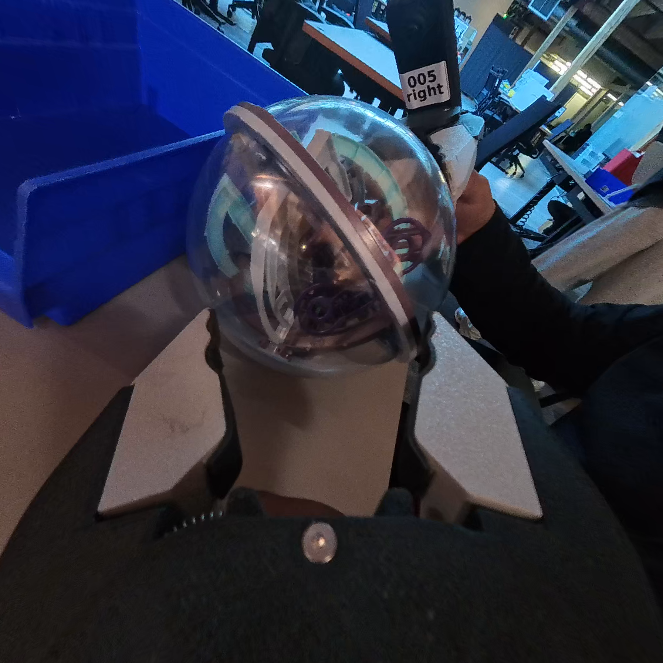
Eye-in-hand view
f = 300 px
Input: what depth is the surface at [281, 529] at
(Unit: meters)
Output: Roughly 0.051 meters.
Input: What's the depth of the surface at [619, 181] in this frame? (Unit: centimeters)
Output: The camera is 211.1 centimeters from the surface at [619, 181].
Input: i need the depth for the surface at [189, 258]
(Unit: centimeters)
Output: That's 14.3 centimeters.
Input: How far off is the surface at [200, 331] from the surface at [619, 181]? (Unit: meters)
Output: I get 3.012 meters.
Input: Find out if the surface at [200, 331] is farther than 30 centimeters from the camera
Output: No.
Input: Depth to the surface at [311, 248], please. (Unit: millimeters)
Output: The surface at [311, 248] sits about 115 millimeters away.
